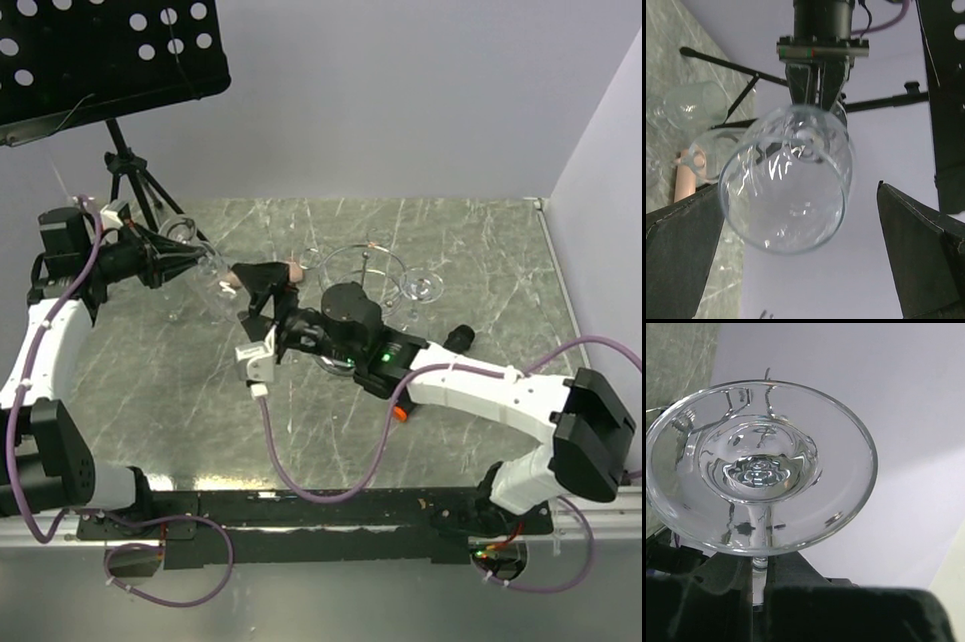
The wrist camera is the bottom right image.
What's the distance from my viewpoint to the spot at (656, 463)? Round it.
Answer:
12 cm
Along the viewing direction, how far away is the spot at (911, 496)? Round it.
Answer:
97 cm
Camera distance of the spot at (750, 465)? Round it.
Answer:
14 cm
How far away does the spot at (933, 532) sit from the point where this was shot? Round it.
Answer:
102 cm
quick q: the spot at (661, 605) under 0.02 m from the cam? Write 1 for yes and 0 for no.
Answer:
0
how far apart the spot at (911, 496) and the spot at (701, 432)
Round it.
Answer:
92 cm
